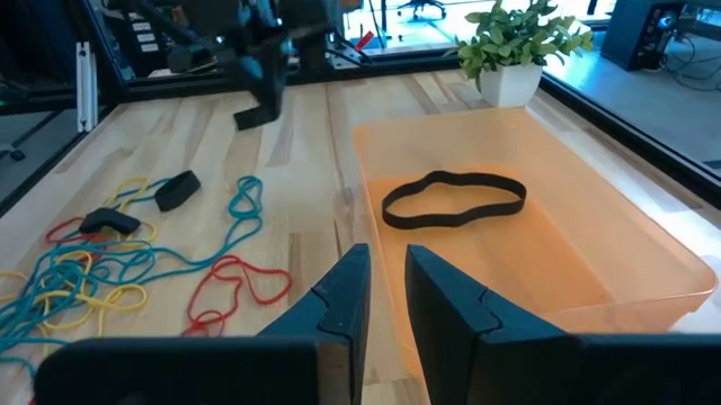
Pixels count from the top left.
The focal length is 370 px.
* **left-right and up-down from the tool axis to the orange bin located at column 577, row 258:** right: 0.172 meters; down: 0.097 meters
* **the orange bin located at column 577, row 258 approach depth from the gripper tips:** 0.174 meters
